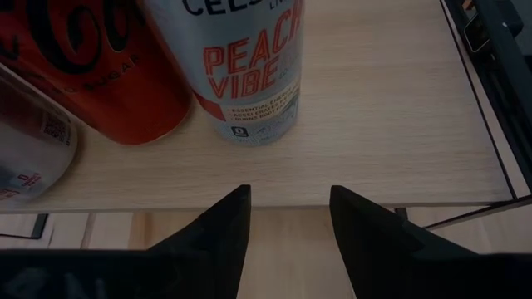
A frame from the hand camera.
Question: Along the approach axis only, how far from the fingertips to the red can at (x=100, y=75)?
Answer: The gripper's remaining advance to be level with the red can at (x=100, y=75) is 0.021 meters.

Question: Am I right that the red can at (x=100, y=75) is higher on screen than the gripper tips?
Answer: Yes.

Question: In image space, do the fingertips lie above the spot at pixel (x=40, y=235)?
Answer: Yes.

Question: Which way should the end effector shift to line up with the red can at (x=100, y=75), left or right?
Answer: From the hand's current position, the red can at (x=100, y=75) is to the left.

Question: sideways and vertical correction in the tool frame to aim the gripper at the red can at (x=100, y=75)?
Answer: To line the gripper up with the red can at (x=100, y=75) in its own frame, it should move 0.081 meters left and 0.047 meters up.

